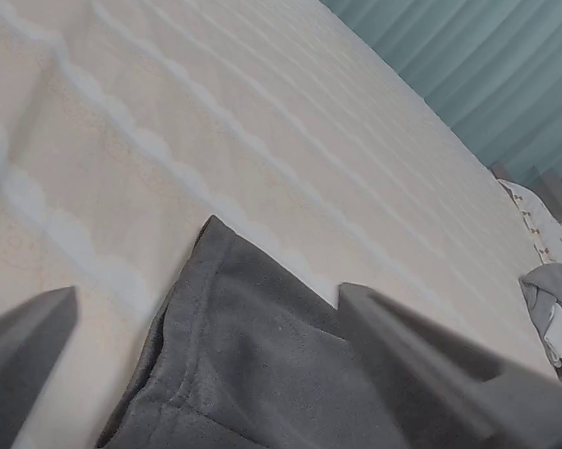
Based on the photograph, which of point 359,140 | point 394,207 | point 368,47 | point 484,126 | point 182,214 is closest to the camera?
point 182,214

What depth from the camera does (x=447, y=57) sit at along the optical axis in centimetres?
141.5

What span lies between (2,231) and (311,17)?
2.789 ft

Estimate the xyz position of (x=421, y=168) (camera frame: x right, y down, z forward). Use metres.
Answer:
(0.239, -0.083, 0.563)

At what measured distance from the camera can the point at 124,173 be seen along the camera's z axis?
0.520 feet

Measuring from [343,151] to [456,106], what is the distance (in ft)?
4.987

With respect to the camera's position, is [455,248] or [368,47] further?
[368,47]

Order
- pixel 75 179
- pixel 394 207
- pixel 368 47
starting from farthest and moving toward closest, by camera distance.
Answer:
pixel 368 47 > pixel 394 207 > pixel 75 179

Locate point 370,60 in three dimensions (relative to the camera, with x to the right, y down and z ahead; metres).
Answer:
(0.282, -0.463, 0.924)

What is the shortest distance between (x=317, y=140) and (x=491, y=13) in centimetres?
153.5

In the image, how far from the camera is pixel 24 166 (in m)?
0.118

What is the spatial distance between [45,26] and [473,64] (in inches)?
69.23

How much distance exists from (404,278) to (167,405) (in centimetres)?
25.1

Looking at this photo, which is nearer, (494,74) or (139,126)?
(139,126)

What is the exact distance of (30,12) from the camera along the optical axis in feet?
0.478

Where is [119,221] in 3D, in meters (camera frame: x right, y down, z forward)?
(-0.073, 0.001, 0.145)

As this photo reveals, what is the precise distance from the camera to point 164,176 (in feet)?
0.580

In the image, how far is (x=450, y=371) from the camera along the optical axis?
0.076 meters

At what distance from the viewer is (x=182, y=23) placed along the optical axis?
0.894ft

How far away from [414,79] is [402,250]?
1.467m

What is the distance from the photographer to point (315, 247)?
243 mm

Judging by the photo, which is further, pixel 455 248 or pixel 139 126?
pixel 455 248

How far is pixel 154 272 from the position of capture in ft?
0.487
